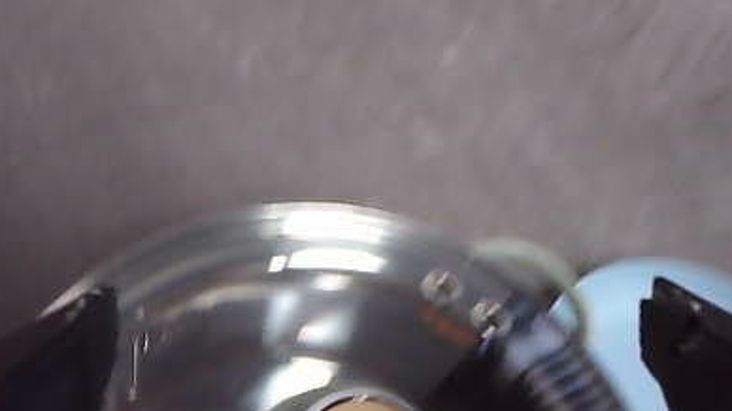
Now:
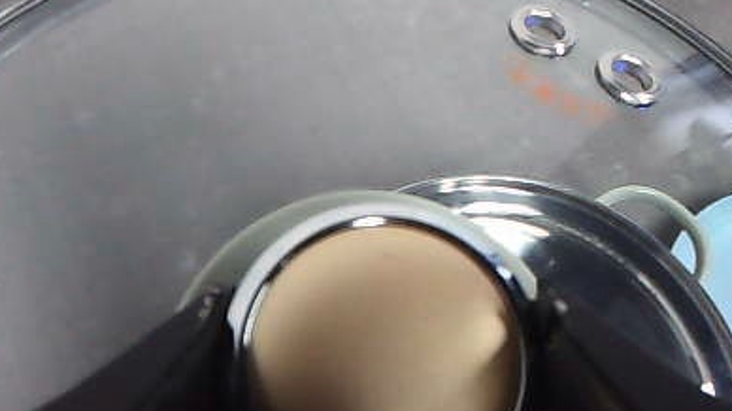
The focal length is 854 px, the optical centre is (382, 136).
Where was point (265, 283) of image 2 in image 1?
moved
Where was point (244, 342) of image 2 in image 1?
moved
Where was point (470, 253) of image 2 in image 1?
moved
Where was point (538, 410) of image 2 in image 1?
on the gripper
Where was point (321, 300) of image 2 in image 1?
moved
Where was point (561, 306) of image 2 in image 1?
on the gripper
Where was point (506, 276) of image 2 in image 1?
moved
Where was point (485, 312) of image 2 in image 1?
moved
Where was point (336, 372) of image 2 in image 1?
moved
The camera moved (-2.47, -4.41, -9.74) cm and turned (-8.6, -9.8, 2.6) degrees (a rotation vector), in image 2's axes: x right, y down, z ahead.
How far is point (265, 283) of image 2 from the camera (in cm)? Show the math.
Same point in image 1: it moved, so can't triangulate
Depth by eye ~ 11.4 cm
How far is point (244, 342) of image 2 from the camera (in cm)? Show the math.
Same point in image 1: it moved, so can't triangulate
Depth by eye ~ 11.2 cm
